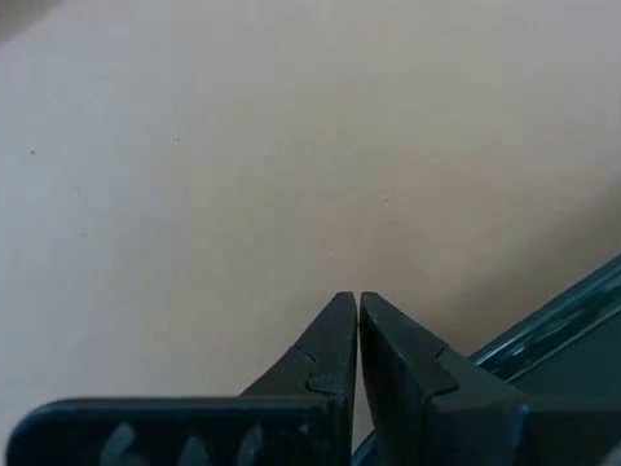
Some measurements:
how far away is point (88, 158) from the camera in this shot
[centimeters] 13.6 centimeters
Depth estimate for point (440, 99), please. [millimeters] 132 millimeters
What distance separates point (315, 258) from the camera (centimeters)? 13.6 centimeters
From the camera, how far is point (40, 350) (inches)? 5.5 inches
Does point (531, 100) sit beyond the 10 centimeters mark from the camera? Yes
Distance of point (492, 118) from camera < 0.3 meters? Yes
